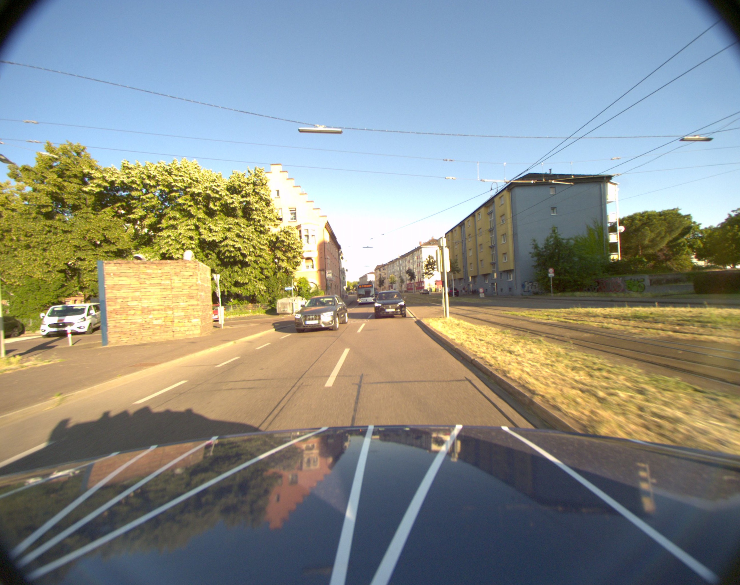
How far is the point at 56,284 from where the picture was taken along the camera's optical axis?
19213mm

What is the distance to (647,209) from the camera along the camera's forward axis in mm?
35693

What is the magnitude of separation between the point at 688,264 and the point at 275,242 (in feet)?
161

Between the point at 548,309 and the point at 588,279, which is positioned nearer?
the point at 548,309

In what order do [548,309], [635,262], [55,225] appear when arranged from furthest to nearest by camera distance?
[635,262]
[55,225]
[548,309]

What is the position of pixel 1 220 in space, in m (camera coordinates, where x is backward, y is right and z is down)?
(-21.22, -30.21, -6.10)

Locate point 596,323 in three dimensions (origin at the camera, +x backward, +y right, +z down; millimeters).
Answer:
(-9788, 8470, 1070)

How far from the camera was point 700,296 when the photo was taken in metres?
17.5

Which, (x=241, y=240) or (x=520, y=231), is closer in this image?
(x=241, y=240)

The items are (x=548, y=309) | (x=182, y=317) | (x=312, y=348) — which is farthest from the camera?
(x=548, y=309)

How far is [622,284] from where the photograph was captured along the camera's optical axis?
27744 mm

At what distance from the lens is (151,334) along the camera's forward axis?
37.0 feet

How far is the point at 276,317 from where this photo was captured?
23240mm

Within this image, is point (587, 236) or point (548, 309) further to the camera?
point (587, 236)

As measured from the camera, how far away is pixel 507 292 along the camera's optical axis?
38.9m

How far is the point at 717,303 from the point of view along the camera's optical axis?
15262 millimetres

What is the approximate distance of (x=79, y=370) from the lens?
22.0 feet

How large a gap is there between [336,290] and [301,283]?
60.3 ft

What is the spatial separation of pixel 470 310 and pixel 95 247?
3057 cm

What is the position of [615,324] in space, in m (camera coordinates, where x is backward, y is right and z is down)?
(-9.37, 8.81, 1.06)

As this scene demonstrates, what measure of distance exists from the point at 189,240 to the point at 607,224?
1960 inches

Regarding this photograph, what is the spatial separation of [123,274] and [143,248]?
2016cm

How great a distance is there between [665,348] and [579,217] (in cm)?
3809
